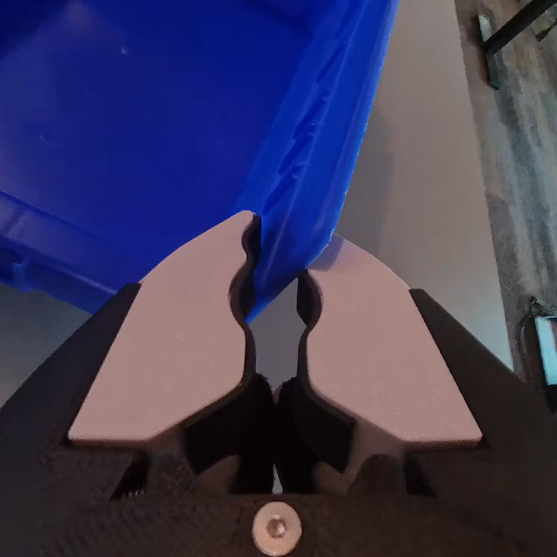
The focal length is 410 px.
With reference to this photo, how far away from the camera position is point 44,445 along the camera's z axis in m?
0.065

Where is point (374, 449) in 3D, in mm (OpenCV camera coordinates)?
(15, 26, 67)

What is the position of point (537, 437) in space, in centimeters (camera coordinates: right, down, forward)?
(4.1, 2.5, 6.8)

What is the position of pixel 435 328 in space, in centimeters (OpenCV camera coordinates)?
(3.2, 1.0, 8.6)

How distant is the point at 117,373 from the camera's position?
75 millimetres

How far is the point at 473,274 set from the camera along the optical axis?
32.3cm

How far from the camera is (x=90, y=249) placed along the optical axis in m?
0.123

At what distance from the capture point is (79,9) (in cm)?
21.8

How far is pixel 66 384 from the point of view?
73 mm

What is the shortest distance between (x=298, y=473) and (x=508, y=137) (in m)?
2.201

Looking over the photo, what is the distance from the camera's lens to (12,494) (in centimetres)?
5.9

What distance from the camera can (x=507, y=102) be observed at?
205.0 centimetres

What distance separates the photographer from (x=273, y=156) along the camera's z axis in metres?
0.200
